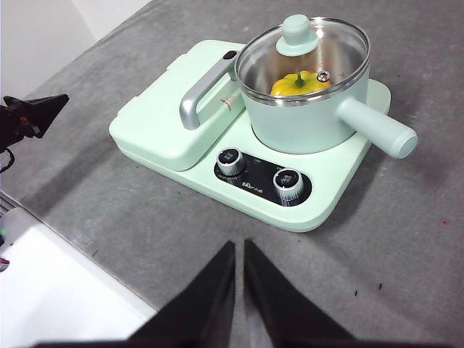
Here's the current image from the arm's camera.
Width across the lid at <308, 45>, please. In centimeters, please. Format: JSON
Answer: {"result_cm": 9.7}
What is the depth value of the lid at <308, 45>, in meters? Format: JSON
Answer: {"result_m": 0.361}
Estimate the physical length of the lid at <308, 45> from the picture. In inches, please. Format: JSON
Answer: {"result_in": 6.0}
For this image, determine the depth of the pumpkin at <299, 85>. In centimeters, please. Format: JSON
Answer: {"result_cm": 39.8}
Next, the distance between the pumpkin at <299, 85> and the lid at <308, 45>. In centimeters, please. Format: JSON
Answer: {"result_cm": 5.0}
